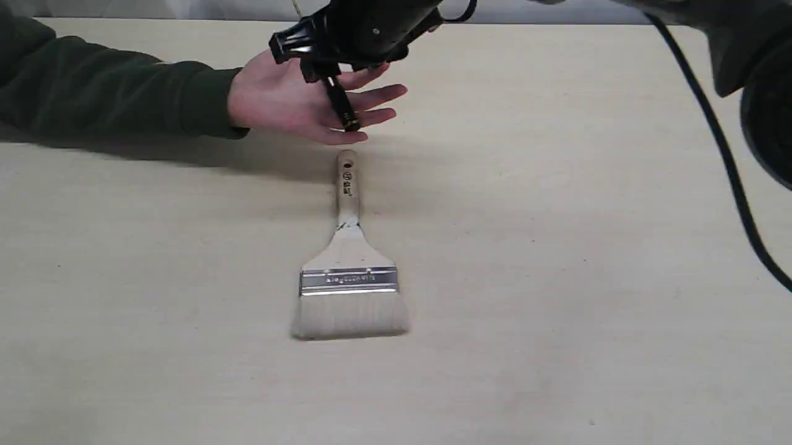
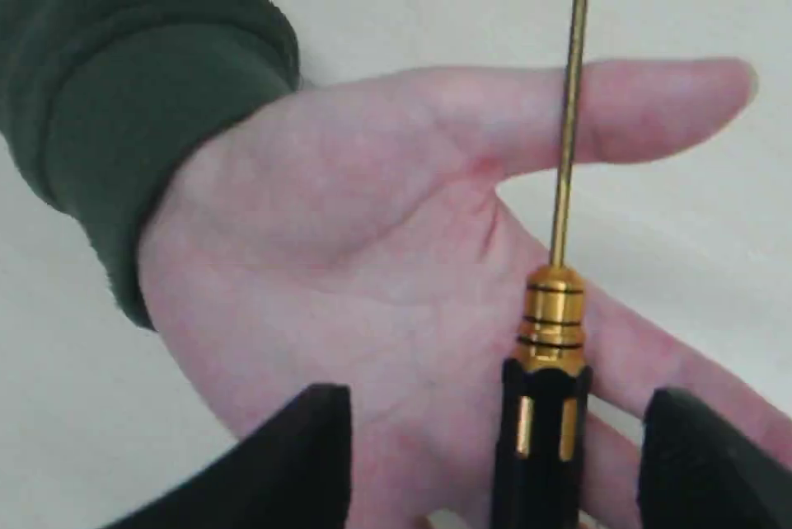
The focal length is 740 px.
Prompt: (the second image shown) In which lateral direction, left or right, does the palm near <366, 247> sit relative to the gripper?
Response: Easy: left.

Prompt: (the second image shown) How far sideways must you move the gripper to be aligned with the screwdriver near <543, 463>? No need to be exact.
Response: 0.01 metres right.

